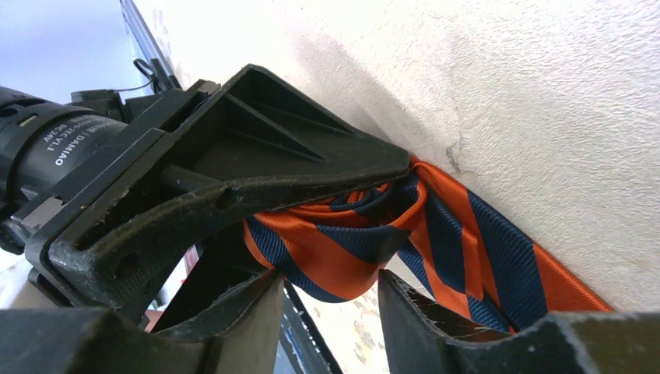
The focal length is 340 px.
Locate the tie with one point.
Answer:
(467, 248)

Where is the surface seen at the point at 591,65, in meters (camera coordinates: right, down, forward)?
(0.068, -0.033, 0.089)

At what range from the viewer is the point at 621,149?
0.09 m

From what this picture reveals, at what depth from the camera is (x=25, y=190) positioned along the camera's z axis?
120mm

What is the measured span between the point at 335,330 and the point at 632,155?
25.9 cm

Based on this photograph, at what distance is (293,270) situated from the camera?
5.42 inches

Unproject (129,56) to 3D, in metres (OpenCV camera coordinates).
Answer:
(-0.449, -0.293, 0.728)

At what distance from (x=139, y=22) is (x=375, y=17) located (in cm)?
61.8

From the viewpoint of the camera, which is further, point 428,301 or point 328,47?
point 328,47

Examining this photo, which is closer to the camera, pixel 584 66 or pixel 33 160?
pixel 584 66

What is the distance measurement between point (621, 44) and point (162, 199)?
13.6 cm

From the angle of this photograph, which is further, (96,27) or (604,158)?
(96,27)

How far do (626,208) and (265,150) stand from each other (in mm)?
117

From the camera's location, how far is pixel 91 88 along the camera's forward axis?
73.2 cm

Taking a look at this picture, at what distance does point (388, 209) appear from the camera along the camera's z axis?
149 millimetres

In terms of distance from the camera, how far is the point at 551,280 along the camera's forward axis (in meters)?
0.11

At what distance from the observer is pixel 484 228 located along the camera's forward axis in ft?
0.42

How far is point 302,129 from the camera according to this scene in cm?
14.4
